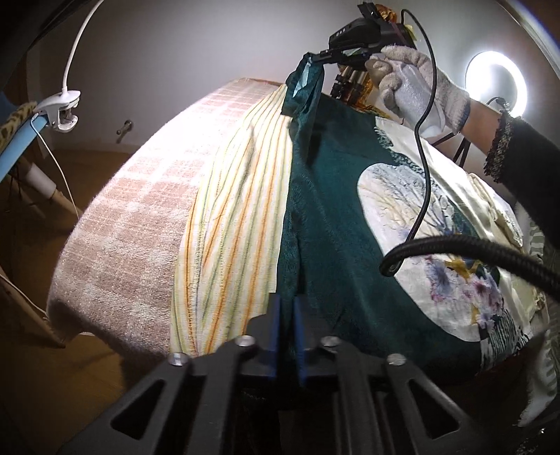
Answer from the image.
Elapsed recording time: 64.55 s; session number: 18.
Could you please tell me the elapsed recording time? 64.55 s
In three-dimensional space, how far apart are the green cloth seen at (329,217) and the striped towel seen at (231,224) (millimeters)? 79 mm
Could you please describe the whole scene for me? Several fabrics lie across a rounded surface covered with a pinkish-beige woven cloth, and dark gripper fingers reach in from the bottom edge. A gloved hand at the upper right is near a dark mechanical device that is holding up part of a cloth. A bright ring-shaped light and dark cables are visible on the right, with a brown floor on the left.
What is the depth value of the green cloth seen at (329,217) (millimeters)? 175 mm
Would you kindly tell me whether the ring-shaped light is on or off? It is on.
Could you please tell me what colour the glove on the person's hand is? Whitish grey.
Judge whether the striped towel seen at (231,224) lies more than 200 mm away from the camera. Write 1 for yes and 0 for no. 0
